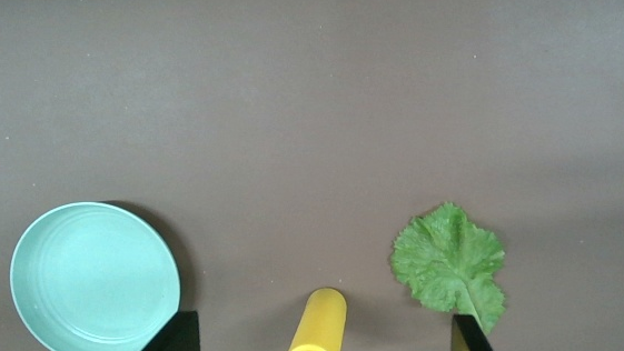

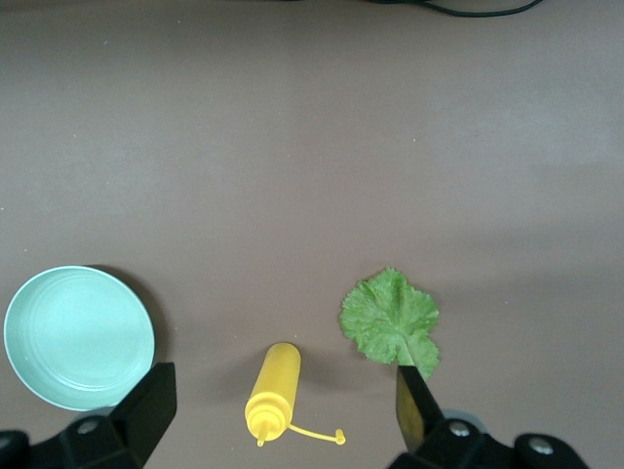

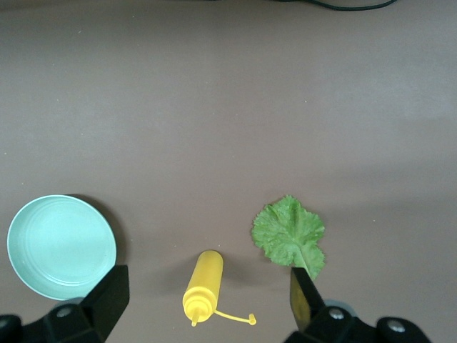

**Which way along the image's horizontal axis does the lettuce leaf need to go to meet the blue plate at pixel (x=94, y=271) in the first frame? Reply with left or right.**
left

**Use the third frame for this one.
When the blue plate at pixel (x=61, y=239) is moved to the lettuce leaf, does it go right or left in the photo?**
right

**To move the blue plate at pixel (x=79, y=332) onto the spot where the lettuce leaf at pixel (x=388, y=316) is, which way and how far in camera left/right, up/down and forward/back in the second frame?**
41.7 centimetres to the right; 2.7 centimetres up; 2.0 centimetres back

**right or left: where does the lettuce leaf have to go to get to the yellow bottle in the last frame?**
left

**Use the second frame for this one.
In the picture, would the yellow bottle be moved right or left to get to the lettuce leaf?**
right

